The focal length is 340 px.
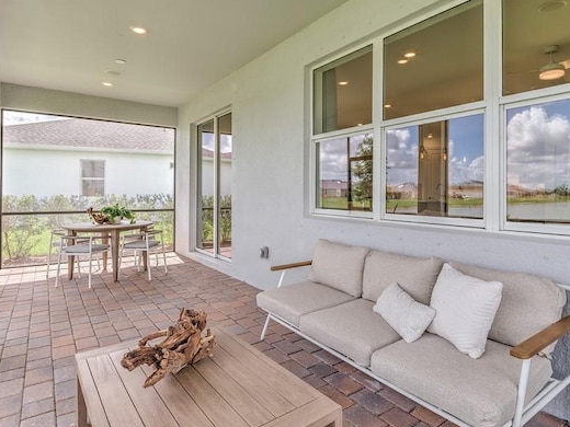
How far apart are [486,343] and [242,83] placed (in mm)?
4062

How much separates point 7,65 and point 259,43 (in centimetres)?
344

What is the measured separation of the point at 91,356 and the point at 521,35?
122 inches

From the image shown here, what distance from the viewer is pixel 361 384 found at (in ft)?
7.27

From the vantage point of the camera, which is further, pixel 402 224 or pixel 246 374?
pixel 402 224

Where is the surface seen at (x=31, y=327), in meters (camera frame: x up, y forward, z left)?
(-1.03, 3.21, 2.31)

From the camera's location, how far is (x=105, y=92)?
18.8ft

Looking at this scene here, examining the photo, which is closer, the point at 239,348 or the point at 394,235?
the point at 239,348

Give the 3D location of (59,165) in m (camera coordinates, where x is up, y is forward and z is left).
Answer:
(0.97, 6.84, 4.49)

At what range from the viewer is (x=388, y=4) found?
260 cm

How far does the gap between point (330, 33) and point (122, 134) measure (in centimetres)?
604

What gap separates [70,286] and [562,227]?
17.1ft

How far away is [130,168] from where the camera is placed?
737 cm

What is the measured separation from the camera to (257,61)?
4247 millimetres

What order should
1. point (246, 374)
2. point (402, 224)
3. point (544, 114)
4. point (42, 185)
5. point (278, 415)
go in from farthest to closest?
point (42, 185)
point (402, 224)
point (544, 114)
point (246, 374)
point (278, 415)

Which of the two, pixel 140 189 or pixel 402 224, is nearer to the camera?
pixel 402 224

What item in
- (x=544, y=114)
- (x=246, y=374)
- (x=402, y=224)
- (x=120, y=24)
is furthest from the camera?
(x=120, y=24)

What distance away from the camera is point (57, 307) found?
3771 millimetres

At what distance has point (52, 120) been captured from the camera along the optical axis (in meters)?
6.04

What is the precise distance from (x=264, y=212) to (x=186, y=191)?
2.69 m

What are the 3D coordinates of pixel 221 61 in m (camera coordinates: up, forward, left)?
(1.99, 4.33, 0.82)

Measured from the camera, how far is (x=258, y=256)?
4410 mm

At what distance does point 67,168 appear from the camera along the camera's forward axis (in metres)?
6.92
